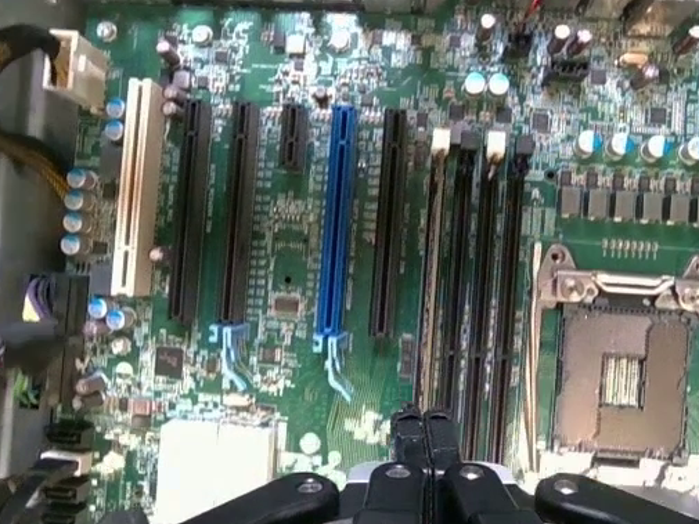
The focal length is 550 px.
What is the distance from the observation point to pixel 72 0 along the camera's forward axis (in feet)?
0.771

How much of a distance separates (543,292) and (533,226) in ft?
0.088

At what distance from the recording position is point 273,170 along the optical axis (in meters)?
0.227

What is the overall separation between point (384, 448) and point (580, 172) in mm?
136

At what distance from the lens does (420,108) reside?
0.221 metres

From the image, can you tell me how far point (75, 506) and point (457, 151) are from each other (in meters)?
0.213

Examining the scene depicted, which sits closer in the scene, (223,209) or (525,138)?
(525,138)

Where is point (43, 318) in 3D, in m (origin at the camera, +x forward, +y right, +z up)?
(0.191, -0.105, -0.020)

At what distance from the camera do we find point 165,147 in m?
0.231

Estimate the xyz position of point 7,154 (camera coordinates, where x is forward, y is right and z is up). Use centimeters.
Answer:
(20.6, -12.5, 4.0)

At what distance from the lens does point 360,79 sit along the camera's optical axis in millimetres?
225

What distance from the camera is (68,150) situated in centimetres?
23.9

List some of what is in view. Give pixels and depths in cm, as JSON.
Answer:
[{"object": "ram", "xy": [431, 268], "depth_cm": 21.5}, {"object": "empty processor socket", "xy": [623, 379], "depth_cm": 20.5}]

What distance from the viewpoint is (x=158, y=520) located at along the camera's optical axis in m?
0.220

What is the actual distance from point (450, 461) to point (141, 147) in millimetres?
168

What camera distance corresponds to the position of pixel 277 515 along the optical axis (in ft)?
0.301

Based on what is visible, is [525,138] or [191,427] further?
[191,427]
